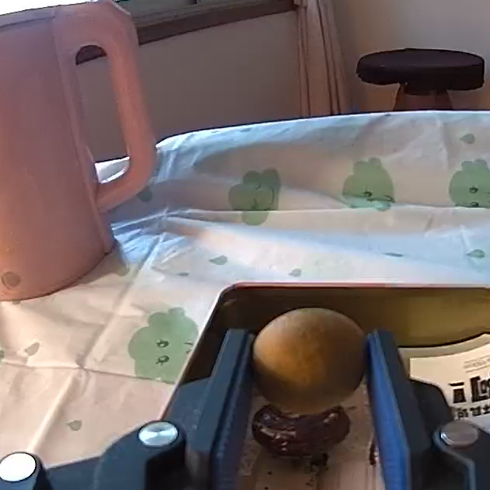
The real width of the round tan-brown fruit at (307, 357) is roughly 26 millimetres.
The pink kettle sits 307 millimetres from the camera.
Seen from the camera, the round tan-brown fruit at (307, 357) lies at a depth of 105 millimetres.
